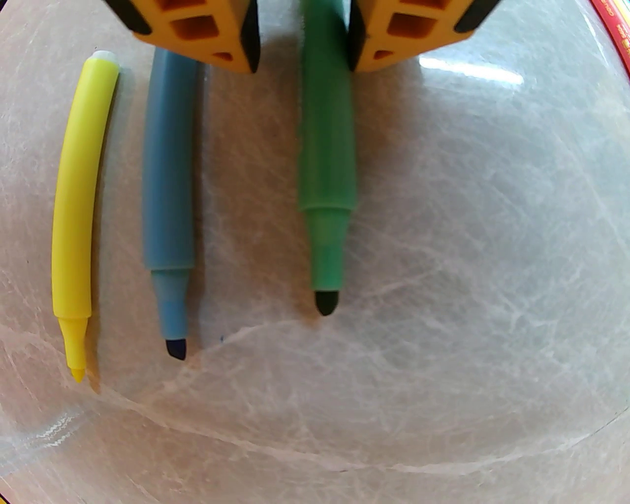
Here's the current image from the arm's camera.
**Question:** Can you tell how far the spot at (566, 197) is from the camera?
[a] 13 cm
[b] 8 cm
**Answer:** b

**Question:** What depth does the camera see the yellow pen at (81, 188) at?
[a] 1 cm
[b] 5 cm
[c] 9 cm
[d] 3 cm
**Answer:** c

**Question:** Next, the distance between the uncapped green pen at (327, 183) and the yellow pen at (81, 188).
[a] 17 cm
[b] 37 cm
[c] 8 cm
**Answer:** c

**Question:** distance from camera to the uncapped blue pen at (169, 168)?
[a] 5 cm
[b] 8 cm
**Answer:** b

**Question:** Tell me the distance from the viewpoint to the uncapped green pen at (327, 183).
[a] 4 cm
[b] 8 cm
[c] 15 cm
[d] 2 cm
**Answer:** b

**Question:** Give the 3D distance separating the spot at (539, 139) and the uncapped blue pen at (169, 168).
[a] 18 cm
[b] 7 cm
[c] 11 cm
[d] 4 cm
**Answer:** c

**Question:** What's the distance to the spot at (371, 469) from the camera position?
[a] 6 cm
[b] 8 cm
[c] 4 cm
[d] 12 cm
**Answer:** b

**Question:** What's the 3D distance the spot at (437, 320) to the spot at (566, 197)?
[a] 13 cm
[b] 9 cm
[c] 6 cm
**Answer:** c

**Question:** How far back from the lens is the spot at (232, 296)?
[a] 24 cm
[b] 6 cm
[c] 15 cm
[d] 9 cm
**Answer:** d

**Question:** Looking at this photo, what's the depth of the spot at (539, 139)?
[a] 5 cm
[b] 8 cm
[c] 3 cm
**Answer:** b

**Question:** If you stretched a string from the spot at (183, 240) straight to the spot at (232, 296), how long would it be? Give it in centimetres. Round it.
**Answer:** 2 cm

